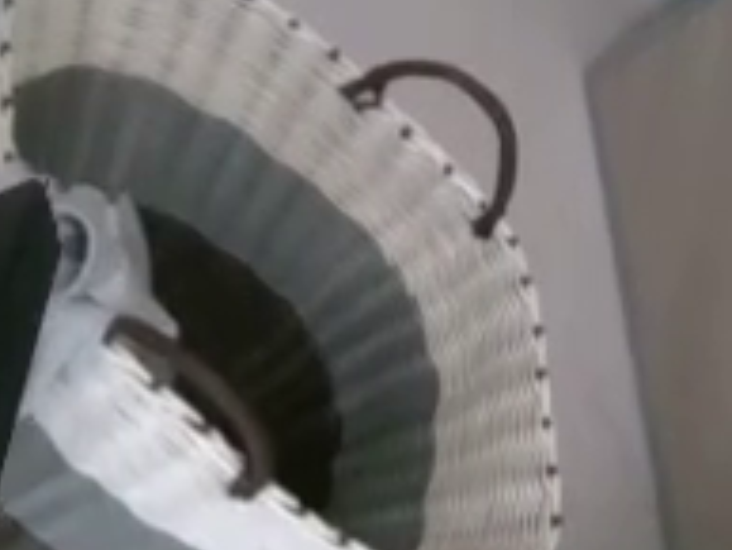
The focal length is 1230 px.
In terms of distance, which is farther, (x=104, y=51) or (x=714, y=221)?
(x=714, y=221)

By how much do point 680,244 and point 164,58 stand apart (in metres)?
0.81

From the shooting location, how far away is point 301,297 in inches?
43.02

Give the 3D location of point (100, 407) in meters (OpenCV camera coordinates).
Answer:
(-0.156, 0.078, 0.738)

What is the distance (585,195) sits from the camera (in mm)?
1603

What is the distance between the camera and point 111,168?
1.05m

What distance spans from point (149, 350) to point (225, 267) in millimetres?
417

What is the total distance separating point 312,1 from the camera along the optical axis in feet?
4.88

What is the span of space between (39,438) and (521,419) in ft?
1.07

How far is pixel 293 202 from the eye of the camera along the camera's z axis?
3.324 feet

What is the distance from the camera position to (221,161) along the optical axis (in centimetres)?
101.3

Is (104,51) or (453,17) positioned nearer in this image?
(104,51)

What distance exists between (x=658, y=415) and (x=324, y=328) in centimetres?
57.8

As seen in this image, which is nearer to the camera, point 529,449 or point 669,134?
point 529,449

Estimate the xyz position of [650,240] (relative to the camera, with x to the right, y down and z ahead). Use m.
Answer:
(0.364, -0.045, 1.559)

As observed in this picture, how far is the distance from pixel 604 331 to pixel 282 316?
56.4cm

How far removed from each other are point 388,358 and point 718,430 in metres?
0.56

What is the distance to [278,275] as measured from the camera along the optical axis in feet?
3.56

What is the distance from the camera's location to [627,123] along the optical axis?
5.342 feet

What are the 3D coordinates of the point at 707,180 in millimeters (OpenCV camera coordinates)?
(422, -118, 1501)

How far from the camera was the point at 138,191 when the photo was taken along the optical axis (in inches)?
42.23
